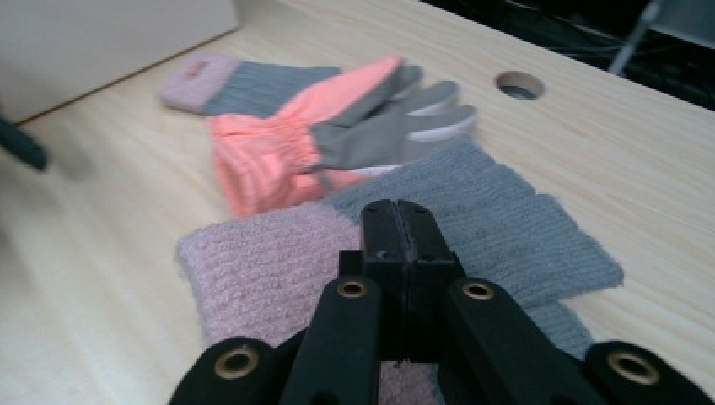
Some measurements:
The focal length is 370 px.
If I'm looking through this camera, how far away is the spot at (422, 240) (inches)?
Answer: 3.3
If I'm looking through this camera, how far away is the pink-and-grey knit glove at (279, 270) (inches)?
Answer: 5.2
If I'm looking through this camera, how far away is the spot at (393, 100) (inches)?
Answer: 11.9
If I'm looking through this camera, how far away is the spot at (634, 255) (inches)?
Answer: 9.8
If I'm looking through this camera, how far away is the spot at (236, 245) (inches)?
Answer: 5.7
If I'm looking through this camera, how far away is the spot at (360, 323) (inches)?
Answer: 2.4
